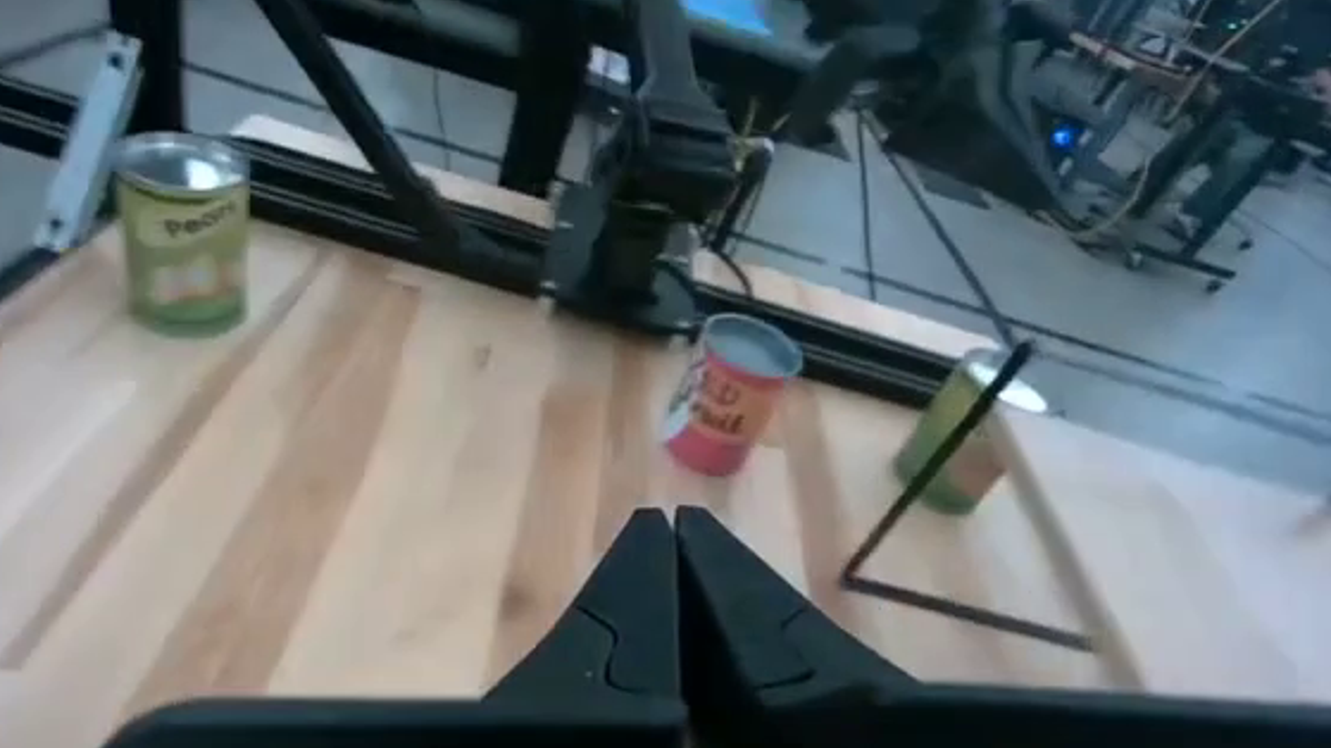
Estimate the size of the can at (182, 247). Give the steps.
Actual span ≈ 11.7 cm
Endpoints: (182, 134), (182, 334)
Span in the image = 334 - 134 = 200 px
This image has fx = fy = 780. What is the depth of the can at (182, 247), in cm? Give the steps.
Depth = focal length * actual span / span in the image = 780 * 11.7 / 200 = 45.6 cm
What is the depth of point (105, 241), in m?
0.524
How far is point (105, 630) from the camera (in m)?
0.322
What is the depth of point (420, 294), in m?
0.578
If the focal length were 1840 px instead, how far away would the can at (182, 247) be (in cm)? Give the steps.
Depth = focal length * actual span / span in the image = 1840 * 11.7 / 200 = 107.6 cm
